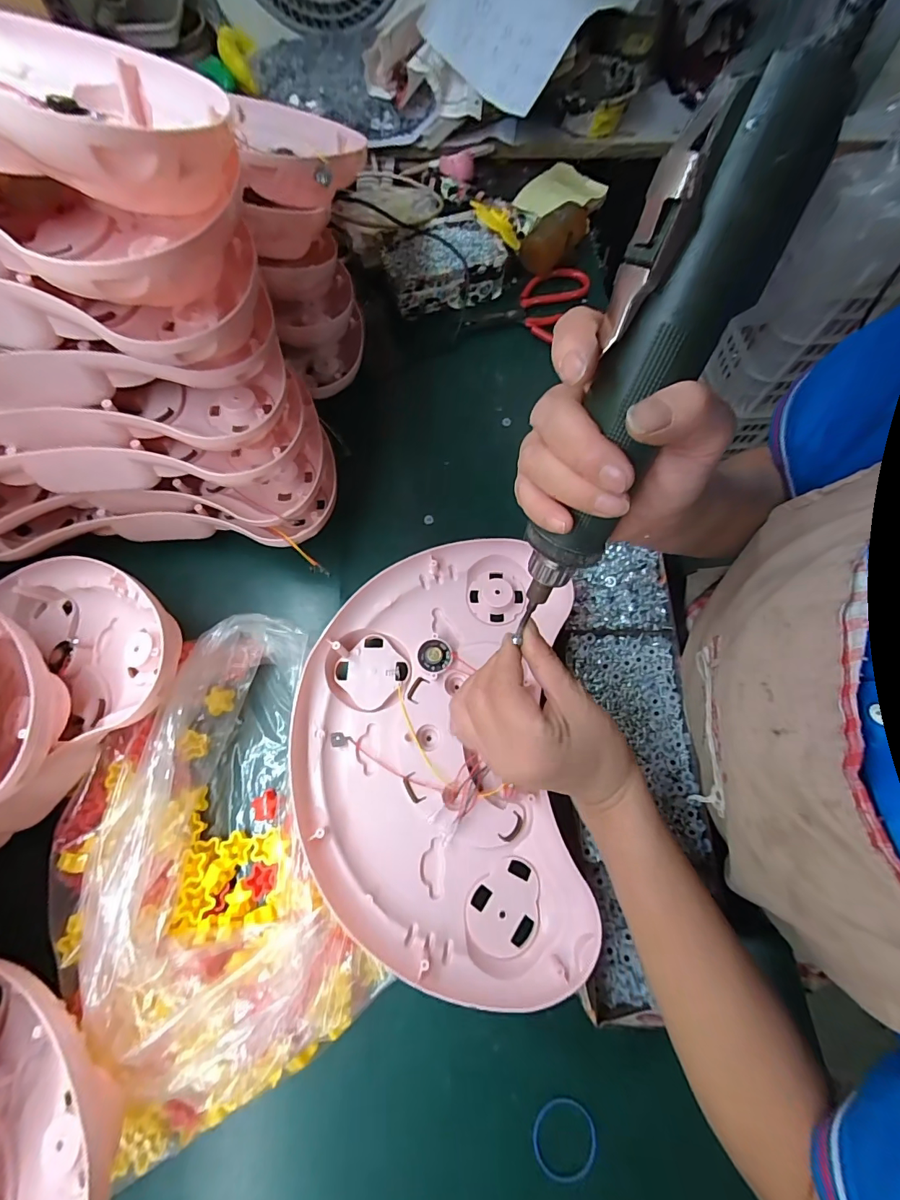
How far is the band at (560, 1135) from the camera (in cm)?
32.3
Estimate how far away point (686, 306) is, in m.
0.186
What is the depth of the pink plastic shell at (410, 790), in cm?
37.0
